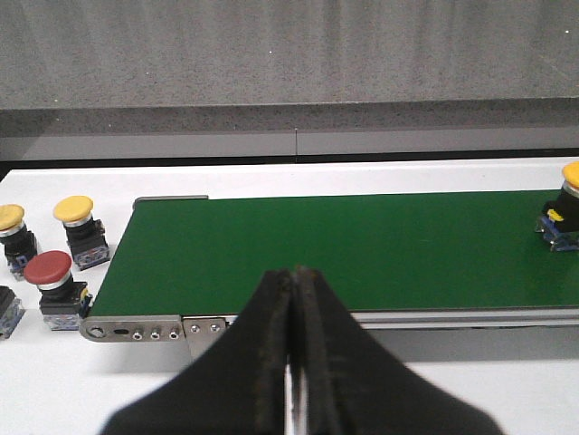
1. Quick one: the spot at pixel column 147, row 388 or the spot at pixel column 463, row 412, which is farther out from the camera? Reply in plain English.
Of the spot at pixel column 463, row 412 and the spot at pixel column 147, row 388, the one with the larger depth is the spot at pixel column 147, row 388.
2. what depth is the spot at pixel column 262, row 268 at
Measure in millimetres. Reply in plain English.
The camera depth at the spot at pixel column 262, row 268 is 390 mm.
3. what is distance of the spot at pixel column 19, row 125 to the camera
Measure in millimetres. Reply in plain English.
The distance between the lens and the spot at pixel column 19, row 125 is 605 mm.
